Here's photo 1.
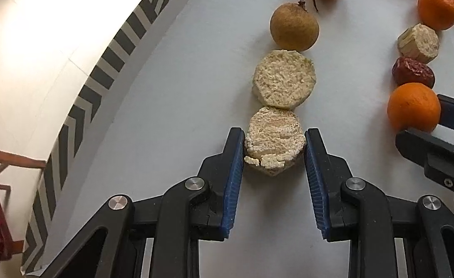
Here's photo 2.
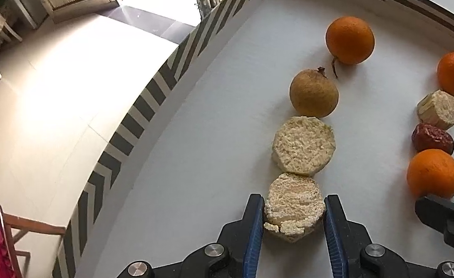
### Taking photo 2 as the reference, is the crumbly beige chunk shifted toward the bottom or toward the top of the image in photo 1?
toward the top

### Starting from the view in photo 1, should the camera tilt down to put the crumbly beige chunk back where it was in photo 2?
no

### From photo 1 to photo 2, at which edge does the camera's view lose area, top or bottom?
bottom

